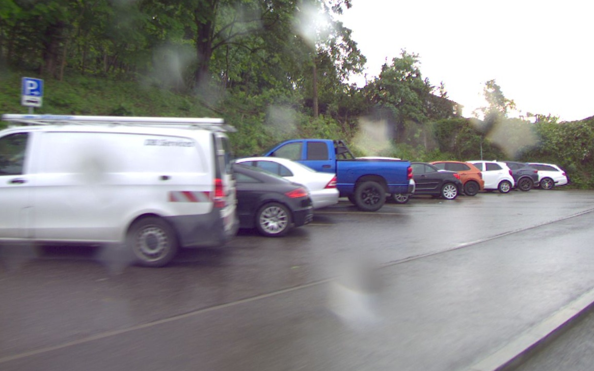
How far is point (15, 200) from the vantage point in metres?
6.43

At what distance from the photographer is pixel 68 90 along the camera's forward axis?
17225mm

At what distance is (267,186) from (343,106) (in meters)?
34.0

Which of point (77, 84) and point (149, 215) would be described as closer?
point (149, 215)

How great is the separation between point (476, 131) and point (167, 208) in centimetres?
3161

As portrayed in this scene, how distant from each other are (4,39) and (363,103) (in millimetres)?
28650

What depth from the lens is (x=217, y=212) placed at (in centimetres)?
656

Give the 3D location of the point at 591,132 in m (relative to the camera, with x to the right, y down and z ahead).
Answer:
(17.40, -3.12, 32.60)

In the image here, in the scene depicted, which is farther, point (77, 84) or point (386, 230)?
point (77, 84)

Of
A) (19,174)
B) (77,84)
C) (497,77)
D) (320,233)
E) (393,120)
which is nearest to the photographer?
(19,174)

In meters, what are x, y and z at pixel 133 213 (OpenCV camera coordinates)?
(-2.15, 0.36, 6.48)

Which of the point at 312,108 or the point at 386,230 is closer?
the point at 386,230

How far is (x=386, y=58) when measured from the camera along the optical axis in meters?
42.1

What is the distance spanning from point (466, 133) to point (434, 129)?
272 cm

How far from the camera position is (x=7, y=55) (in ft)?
69.4

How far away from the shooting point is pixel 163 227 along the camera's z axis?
657 cm

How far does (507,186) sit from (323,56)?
18349 millimetres

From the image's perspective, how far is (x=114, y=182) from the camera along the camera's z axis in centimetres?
646

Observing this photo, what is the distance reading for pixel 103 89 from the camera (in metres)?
18.6

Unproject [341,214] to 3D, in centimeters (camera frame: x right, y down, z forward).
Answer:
(112, 71, 1343)

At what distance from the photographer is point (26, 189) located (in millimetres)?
6435

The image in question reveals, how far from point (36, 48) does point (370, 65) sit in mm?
28232

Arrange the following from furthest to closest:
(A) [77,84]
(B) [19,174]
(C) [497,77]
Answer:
(C) [497,77] > (A) [77,84] > (B) [19,174]
